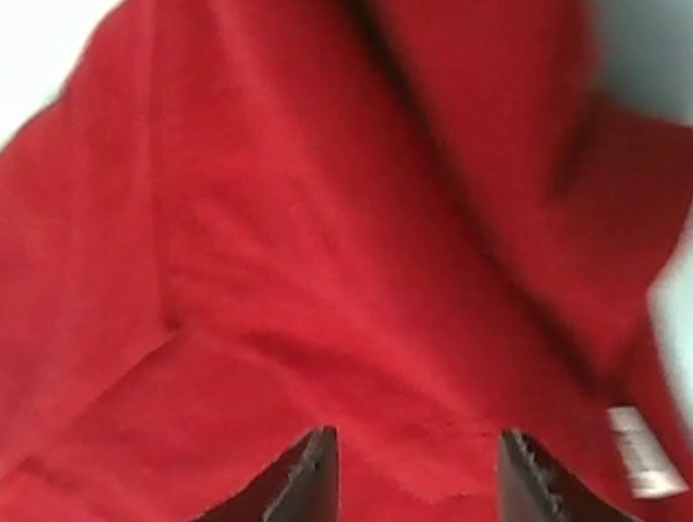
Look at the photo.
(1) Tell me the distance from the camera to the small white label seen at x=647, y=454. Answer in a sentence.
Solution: The small white label seen at x=647, y=454 sits 20 cm from the camera.
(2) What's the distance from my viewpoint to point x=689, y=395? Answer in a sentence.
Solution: Point x=689, y=395 lies at roughly 21 cm from the camera.
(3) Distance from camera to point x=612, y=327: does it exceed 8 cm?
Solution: yes
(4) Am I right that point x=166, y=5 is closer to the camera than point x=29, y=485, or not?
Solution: yes
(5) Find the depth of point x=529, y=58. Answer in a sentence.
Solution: Looking through the camera, point x=529, y=58 is about 17 cm away.
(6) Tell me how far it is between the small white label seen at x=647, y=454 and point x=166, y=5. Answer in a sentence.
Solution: Measured in 3D, the distance from the small white label seen at x=647, y=454 to point x=166, y=5 is 17 cm.
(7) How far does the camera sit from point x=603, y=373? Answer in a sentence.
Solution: The depth of point x=603, y=373 is 20 cm.
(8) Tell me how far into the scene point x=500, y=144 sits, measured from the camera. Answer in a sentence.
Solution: The range from the camera to point x=500, y=144 is 18 cm.
